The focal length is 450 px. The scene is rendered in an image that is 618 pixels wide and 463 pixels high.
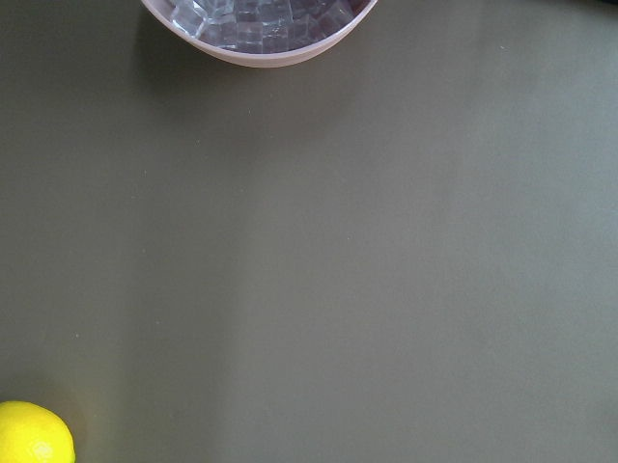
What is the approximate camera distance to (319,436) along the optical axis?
0.402 meters

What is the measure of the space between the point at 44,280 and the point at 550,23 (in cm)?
51.0

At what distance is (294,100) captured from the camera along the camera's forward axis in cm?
39.9

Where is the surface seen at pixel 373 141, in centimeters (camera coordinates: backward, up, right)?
(-40.1, 8.0, 5.7)

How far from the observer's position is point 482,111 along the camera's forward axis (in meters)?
0.404

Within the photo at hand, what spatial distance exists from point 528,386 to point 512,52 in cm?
30.5

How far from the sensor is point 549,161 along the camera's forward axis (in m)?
0.406

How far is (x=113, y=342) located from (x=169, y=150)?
17.8 centimetres

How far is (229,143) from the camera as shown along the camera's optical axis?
0.397 meters

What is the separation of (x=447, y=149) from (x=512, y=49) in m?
0.109

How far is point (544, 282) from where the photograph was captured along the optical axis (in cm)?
40.7

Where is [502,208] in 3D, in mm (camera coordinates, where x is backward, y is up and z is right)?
(-405, 19, 174)

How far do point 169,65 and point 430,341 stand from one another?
340mm

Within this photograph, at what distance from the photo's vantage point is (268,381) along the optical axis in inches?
15.76

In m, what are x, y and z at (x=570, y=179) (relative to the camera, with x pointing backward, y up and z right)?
(-0.407, 0.046, 0.237)

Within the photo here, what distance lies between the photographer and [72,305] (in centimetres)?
39.5

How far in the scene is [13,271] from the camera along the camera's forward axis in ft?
1.288

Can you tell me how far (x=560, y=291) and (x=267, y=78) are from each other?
32.8cm
